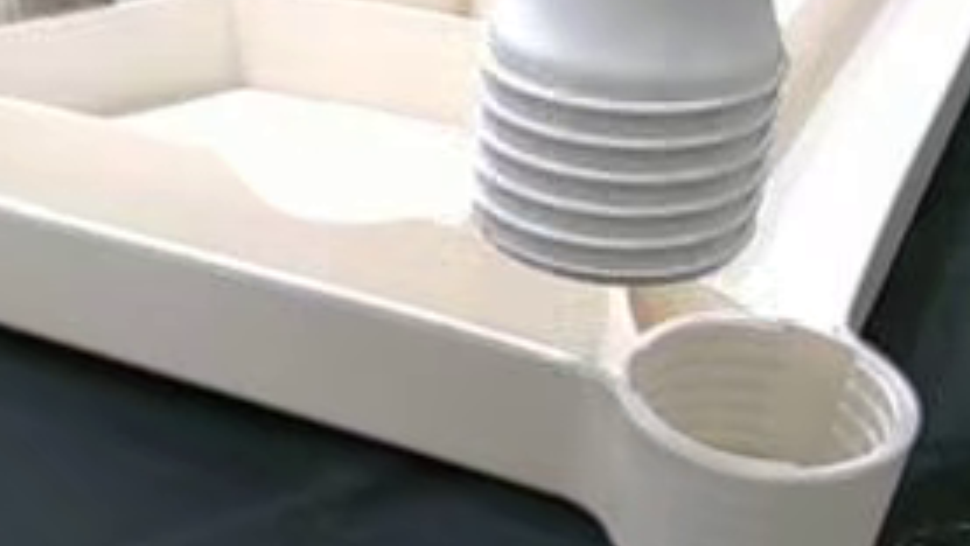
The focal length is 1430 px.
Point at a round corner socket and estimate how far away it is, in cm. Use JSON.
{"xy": [765, 400], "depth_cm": 24.8}
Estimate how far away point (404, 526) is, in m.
0.259
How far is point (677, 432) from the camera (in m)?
0.225
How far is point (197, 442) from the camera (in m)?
0.282
